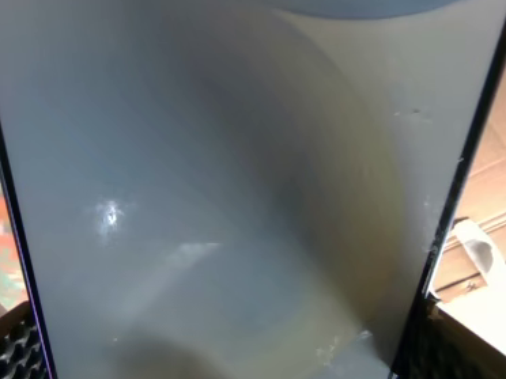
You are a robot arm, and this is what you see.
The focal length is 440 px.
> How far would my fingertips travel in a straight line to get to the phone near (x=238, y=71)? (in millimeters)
Approx. 57 mm
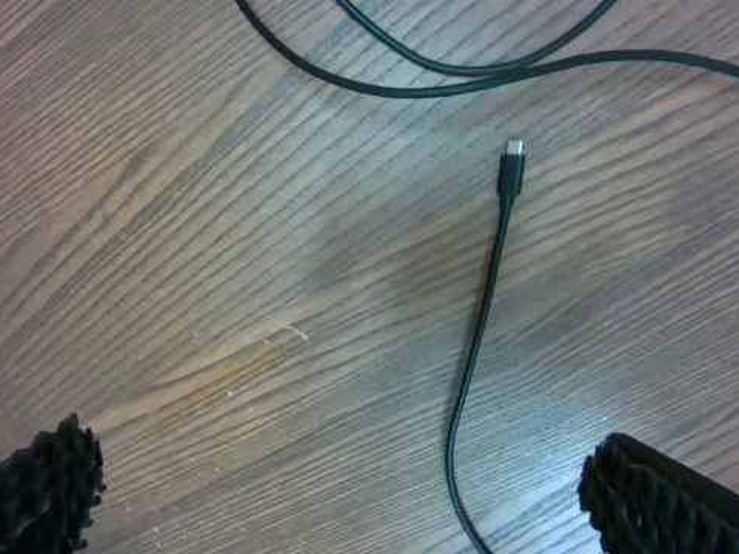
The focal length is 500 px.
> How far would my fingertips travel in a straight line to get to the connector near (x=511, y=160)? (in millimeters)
Approx. 201 mm
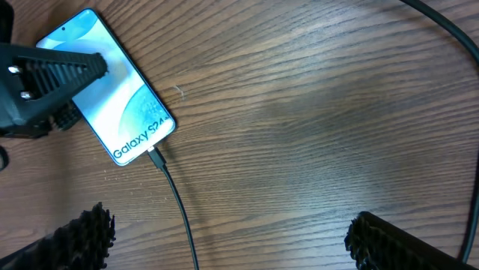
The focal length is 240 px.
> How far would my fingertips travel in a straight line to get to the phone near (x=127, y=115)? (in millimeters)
Approx. 216 mm
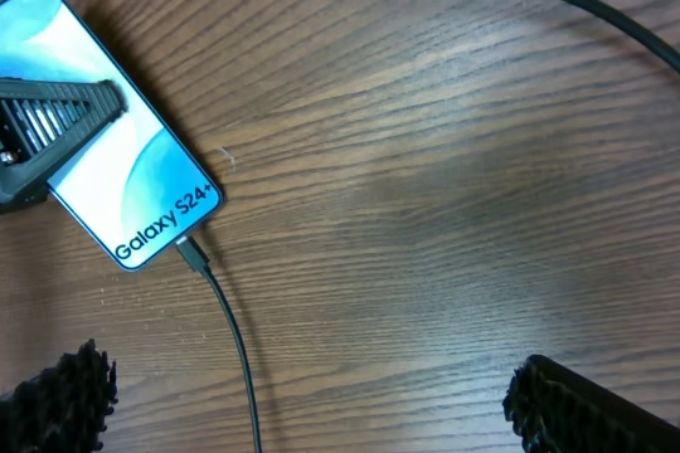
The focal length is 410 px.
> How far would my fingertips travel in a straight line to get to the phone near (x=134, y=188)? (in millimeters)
Approx. 196 mm
